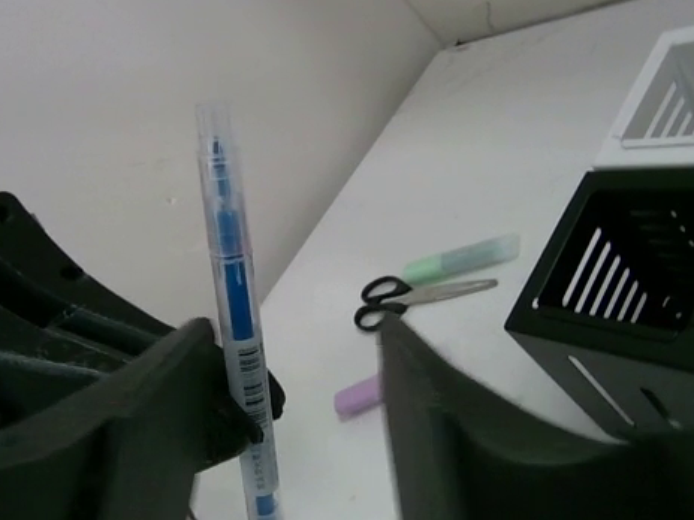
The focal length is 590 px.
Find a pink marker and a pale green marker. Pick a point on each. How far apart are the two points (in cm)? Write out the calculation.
Pink marker: pixel (362, 396), depth ≈ 51.9 cm
Pale green marker: pixel (485, 254), depth ≈ 52.8 cm
Difference in the image plane ≈ 16.6 cm
Depth difference = 52.8 - 51.9 = 0.9 cm
Total distance = √(difference in the image plane² + depth difference²) = √(16.6² + 0.9²) = 16.6 cm
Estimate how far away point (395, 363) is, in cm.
11.6
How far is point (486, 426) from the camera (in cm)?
7.8
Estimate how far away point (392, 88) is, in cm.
89.7
